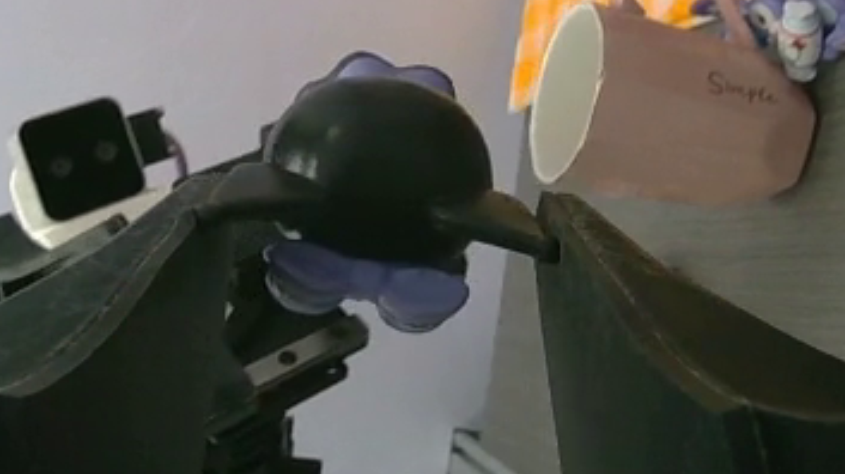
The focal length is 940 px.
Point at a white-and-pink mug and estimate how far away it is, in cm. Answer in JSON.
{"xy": [673, 106], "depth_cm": 38.8}
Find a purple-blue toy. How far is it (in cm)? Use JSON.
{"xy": [805, 15], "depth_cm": 38.7}
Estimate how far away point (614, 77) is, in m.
0.382
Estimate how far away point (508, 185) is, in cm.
86.4
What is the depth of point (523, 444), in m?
0.692
